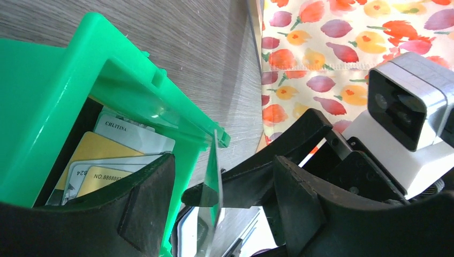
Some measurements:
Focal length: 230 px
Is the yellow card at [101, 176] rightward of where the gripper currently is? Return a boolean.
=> false
